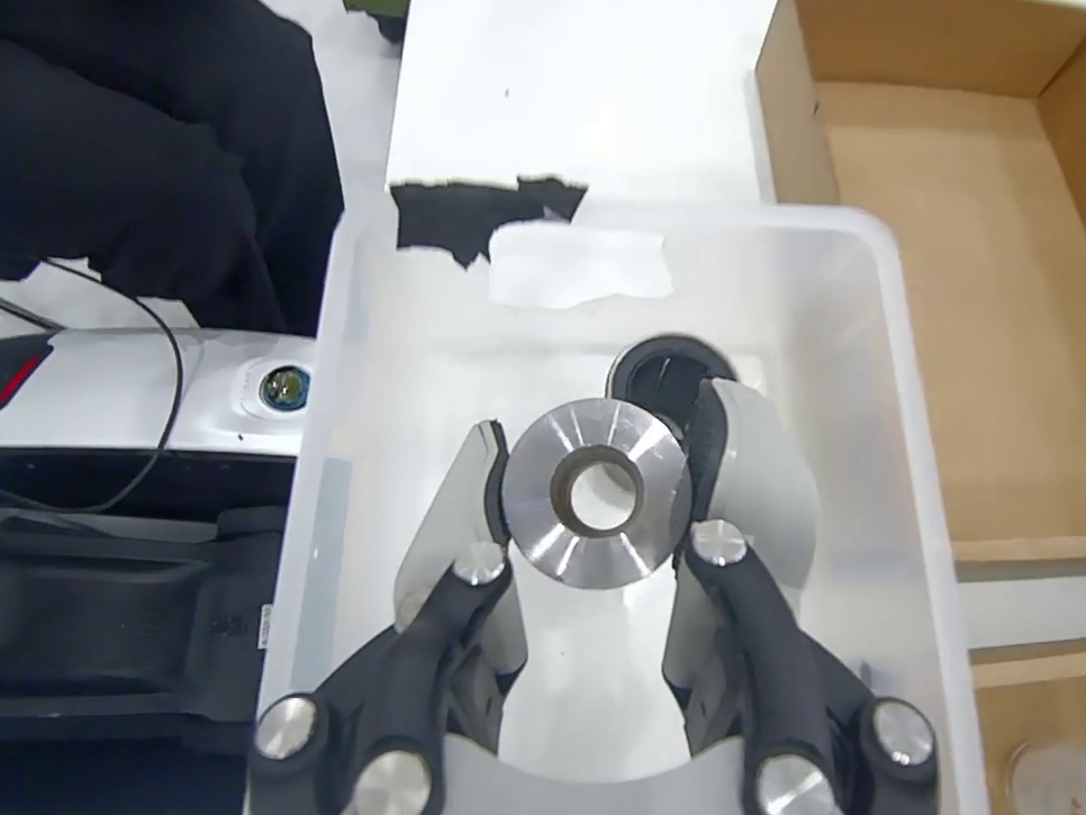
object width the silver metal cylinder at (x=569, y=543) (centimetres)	3.8
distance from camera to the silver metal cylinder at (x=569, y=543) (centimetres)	10.6
